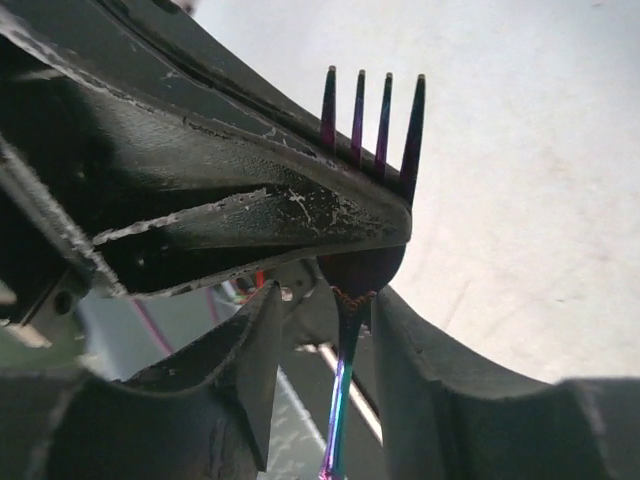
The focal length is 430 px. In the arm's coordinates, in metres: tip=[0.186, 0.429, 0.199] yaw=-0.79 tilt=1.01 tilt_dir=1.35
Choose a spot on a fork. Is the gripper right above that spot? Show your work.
Fork: at (357, 272)
Going straight down, the gripper lands at: (505, 245)
Error right in the image ≈ 0.020 m (as if seen from straight overhead; perspective puts the point's pixel left of the landing spot)
Error up in the image ≈ 0.010 m (as if seen from straight overhead; perspective puts the point's pixel below the landing spot)
Image right, in the arm's axes = (cos(yaw), sin(yaw)) = (cos(-0.79), sin(-0.79)) = (0.704, -0.710)
Image up, in the arm's axes = (-sin(yaw), cos(yaw)) = (0.710, 0.704)
Move = error right × image right + error up × image up = 0.020 × (0.704, -0.710) + 0.010 × (0.710, 0.704) = (0.021, -0.007) m
New position = tip + move = (0.186, 0.429) + (0.021, -0.007) = (0.207, 0.422) m
Length of the move = √(0.021² + (-0.007)²) = 0.022 m
Lined up (within 0.02 m)? 0.022 ≥ 0.02, so no
